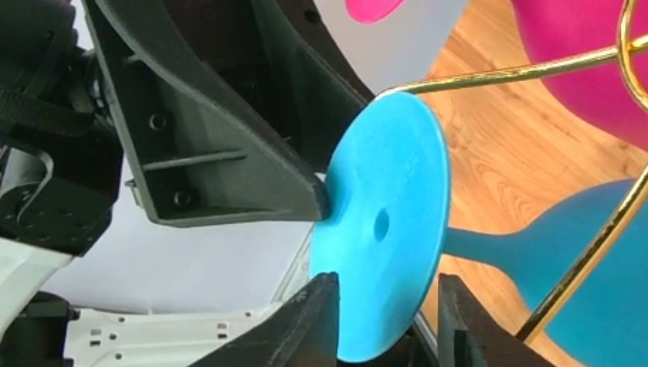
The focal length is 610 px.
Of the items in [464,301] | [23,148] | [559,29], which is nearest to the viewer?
[464,301]

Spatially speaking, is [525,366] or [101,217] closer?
[525,366]

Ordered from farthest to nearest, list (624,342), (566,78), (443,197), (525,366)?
(566,78)
(624,342)
(443,197)
(525,366)

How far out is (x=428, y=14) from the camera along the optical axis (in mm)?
798

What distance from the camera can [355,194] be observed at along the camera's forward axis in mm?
182

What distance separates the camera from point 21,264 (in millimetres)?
398

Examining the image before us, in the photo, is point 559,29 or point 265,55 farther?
point 265,55

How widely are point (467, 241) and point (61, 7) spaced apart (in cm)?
22.1

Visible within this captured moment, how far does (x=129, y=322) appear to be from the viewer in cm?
56.0

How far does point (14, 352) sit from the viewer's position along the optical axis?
0.519 m

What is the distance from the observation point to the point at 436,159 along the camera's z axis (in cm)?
14.5

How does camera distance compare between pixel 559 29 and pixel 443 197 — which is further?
pixel 559 29

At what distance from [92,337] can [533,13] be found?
1.529 feet

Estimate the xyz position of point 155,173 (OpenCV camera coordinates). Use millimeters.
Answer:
(-61, -3, 235)

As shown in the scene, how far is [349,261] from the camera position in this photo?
0.176m

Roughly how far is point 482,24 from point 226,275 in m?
0.512

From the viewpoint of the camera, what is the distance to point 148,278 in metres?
0.892

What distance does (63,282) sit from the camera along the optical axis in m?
0.855

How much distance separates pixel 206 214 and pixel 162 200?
2.0 centimetres

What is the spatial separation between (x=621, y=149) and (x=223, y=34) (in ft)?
1.235

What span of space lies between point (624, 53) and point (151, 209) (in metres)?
0.174

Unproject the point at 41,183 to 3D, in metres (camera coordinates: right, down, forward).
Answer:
(-0.147, 0.000, 0.344)

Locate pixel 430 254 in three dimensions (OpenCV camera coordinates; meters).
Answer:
(0.025, 0.017, 0.140)
